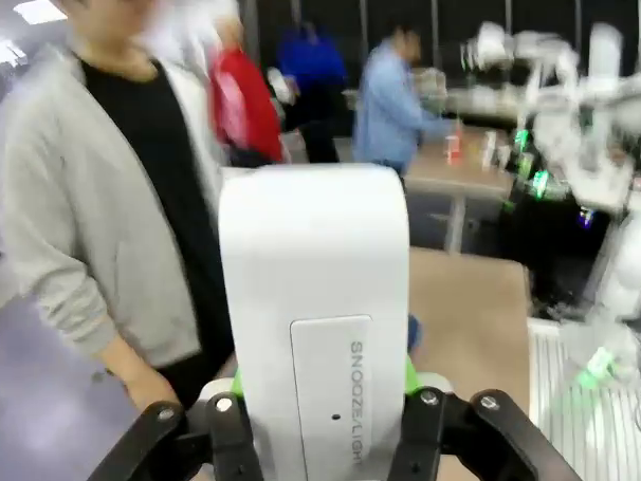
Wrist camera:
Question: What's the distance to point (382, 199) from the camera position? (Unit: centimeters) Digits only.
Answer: 8.7

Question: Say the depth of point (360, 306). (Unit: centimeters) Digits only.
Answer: 8.9

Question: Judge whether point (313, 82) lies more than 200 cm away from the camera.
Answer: yes

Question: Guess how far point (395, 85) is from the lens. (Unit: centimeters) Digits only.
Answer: 193.9

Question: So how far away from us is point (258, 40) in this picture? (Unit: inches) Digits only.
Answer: 186.2

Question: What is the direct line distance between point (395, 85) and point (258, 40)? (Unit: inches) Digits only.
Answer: 141.7

